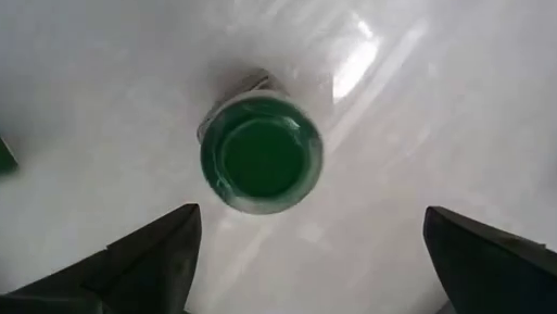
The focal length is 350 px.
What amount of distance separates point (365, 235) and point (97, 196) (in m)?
0.19

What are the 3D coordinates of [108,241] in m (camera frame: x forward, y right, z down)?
(0.250, -0.122, 0.061)

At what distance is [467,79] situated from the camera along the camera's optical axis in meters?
0.23

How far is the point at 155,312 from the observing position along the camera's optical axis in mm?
77

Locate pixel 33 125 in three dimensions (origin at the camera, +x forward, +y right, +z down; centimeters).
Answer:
(22.4, -15.7, -2.0)

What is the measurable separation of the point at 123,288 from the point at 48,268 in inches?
9.47

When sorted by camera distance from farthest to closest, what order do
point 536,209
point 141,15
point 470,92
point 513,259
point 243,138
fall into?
point 536,209, point 470,92, point 141,15, point 243,138, point 513,259

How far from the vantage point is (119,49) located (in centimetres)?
21.5

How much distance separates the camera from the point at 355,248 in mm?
265

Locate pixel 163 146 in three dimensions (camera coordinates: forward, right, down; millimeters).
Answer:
(234, -76, -7)

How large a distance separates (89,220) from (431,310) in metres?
0.28

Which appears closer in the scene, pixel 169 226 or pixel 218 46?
pixel 169 226

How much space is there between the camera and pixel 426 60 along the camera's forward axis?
9.03 inches

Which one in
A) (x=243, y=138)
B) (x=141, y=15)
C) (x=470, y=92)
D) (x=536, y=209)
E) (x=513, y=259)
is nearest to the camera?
(x=513, y=259)

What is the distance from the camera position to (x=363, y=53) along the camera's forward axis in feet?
0.74

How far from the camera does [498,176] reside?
257mm

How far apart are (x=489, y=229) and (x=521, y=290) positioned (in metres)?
0.02

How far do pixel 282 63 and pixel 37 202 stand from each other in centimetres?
19.1

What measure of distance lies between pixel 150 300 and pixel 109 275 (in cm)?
1.5

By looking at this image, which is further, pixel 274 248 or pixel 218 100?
pixel 274 248

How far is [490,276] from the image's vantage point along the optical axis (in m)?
0.08

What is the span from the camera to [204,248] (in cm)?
25.7
